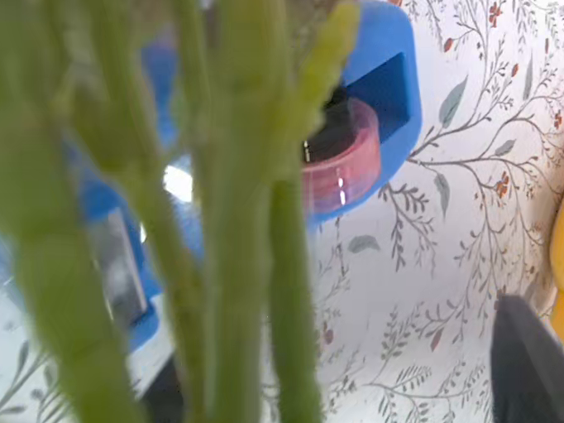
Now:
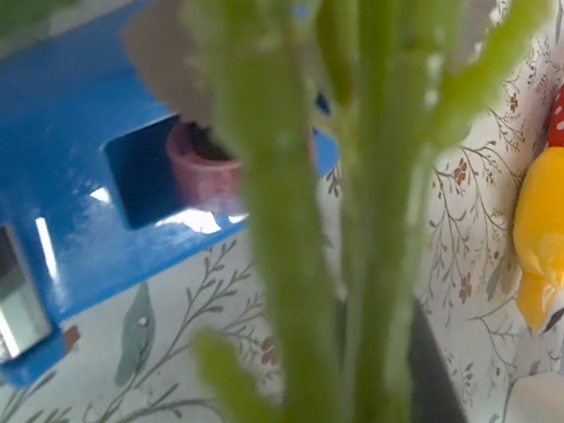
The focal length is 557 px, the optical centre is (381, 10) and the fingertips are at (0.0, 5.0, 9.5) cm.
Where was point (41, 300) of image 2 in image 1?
[140, 276]
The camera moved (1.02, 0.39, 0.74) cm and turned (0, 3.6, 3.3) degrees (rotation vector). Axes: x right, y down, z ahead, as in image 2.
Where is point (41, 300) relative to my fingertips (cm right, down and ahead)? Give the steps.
Match in image 1: (140, 276)
Lens distortion: small
Corrected for the turn = (140, 276) rotated by (0, -3.6, -3.3) degrees = (114, 299)
Parallax in x = 114 - 41 = 73 px
Pixels from centre = 114 - 381 = -267 px
Depth = (focal length * move right - pixels from centre * move ahead) / parallax = (557 * 1.02 - (-267) * 0.74) / 73 = (568.14 - (-197.58)) / 73 = 765.72 / 73 = 10.5 cm
Right of the camera: about -6.4 cm
Down from the camera: about 5.1 cm
From the fingertips = (right, down, depth) - fingertips = (-6.4, 5.1, 10.5) - (0.0, 5.0, 9.5) = (-6.4, 0.1, 1.0) cm
Would closing now pinch that exact spot? no
